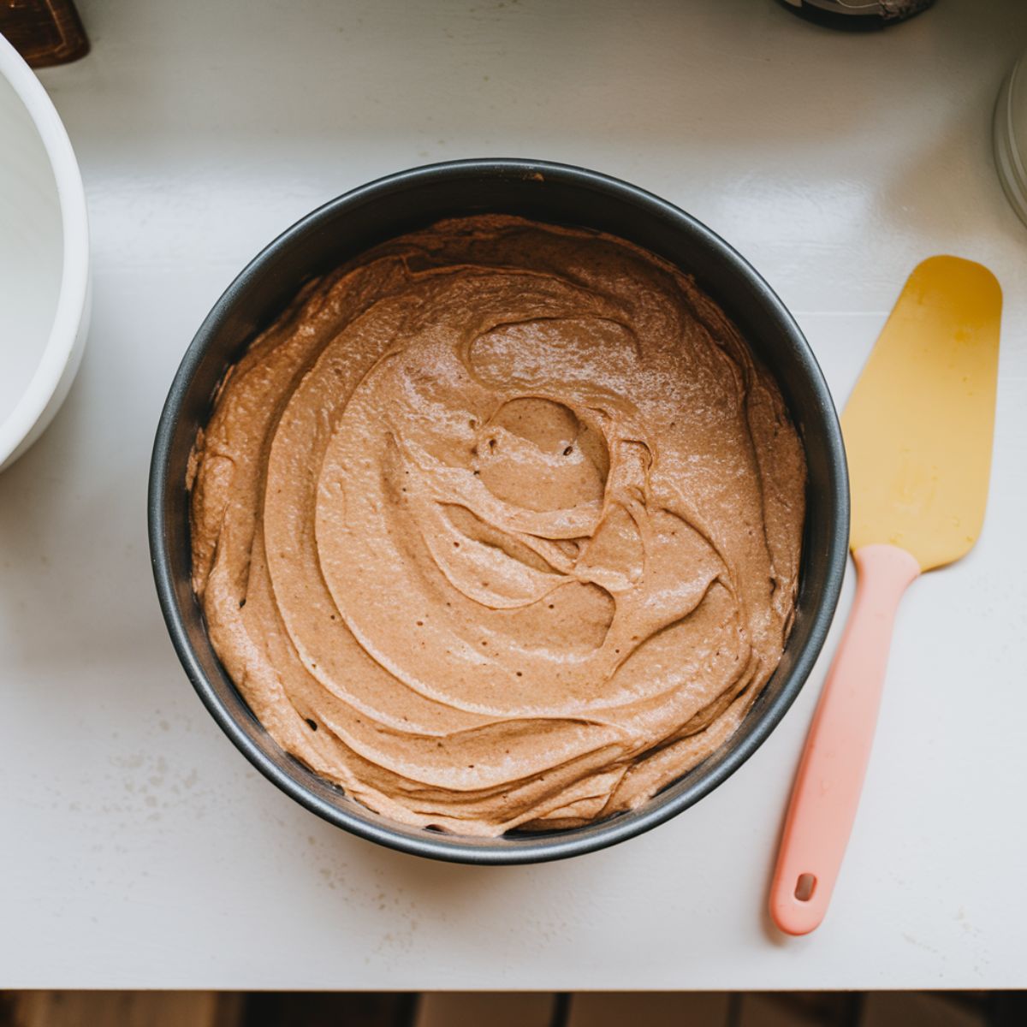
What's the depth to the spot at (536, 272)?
about 0.528 m
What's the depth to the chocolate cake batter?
about 0.516 m
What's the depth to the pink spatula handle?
about 0.520 m
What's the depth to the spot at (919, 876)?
about 0.540 m
